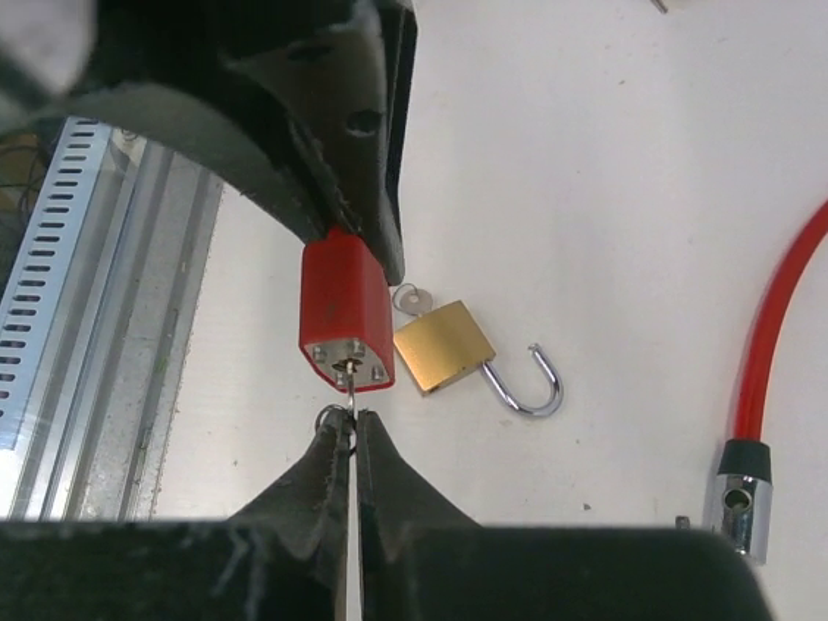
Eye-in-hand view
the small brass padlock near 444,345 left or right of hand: right
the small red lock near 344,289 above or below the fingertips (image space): above
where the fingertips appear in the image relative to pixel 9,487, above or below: above
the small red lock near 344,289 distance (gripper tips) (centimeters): 3
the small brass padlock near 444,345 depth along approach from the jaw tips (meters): 0.13
